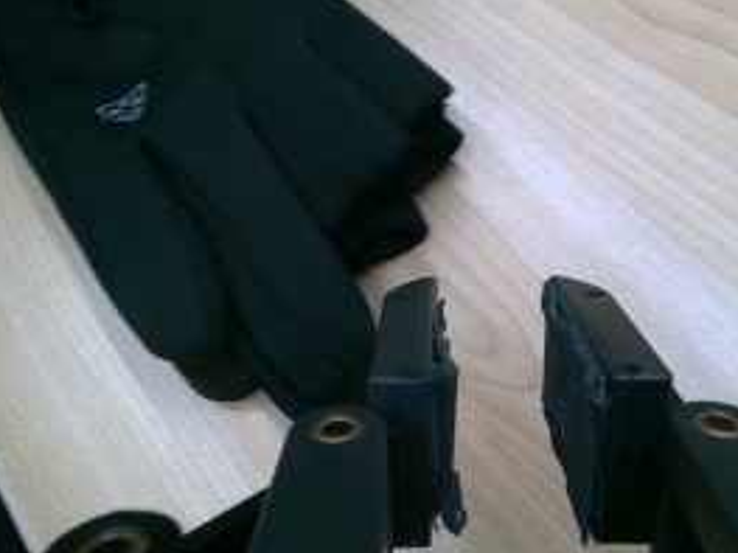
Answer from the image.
Prompt: Camera-to-spot at (253,105) range?
Response: Approximately 0.179 m

Prompt: Camera-to-spot at (85,383) range?
Response: Approximately 0.172 m

Prompt: Camera-to-spot at (133,1) range?
Response: Approximately 0.194 m

Prompt: Camera-to-spot at (63,60) range?
Response: Approximately 0.193 m

Prompt: Camera-to-spot at (267,422) range?
Response: Approximately 0.156 m

Prompt: Camera-to-spot at (332,273) range?
Response: Approximately 0.150 m

Prompt: The spot at (23,428) — depth?
Response: Approximately 0.169 m

